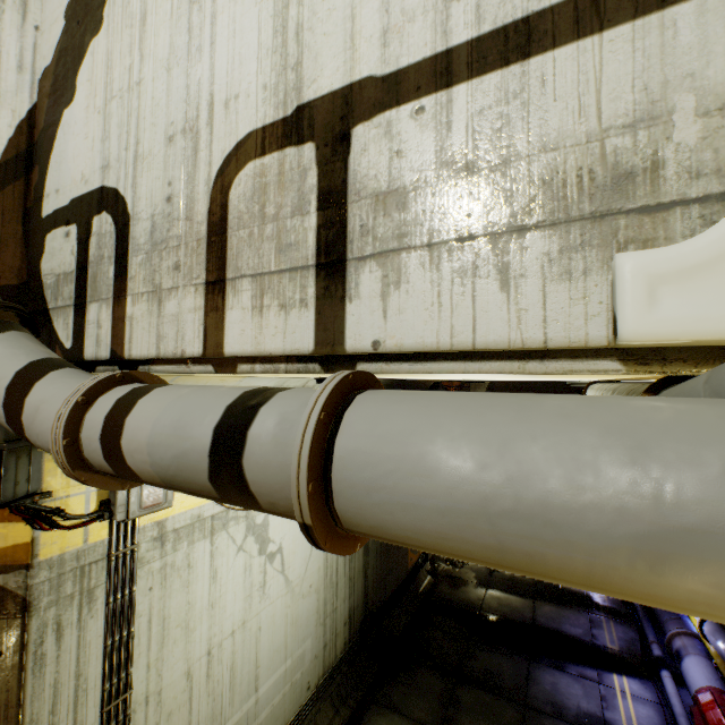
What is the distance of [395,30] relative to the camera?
5.71 ft

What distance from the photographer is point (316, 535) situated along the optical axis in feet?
3.58

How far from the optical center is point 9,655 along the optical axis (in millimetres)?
3330

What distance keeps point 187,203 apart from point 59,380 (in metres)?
1.34

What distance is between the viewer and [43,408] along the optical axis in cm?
197

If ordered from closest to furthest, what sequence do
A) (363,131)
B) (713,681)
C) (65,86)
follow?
(363,131) → (65,86) → (713,681)

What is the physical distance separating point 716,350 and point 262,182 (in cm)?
222

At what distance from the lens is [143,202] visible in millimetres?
2650

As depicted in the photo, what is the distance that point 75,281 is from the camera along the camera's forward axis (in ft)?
10.0

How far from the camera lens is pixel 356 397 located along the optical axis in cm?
124

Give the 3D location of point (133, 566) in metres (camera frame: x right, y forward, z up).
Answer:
(-2.63, 4.16, -2.34)

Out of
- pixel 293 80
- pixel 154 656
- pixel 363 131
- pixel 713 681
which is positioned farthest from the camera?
pixel 713 681

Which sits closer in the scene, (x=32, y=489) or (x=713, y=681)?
(x=32, y=489)

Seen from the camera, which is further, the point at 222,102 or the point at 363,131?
the point at 222,102

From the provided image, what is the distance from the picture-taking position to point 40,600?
11.3ft

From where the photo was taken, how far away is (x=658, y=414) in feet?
2.76

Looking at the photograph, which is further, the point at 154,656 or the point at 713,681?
the point at 713,681

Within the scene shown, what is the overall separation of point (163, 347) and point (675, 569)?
267cm

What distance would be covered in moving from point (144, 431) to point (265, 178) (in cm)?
150

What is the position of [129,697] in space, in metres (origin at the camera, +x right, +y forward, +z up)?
(-2.63, 4.10, -3.79)

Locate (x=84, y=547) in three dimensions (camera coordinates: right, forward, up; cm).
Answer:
(-288, 376, -192)

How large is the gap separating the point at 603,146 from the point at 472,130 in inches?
19.9

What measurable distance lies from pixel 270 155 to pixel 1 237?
3258 millimetres
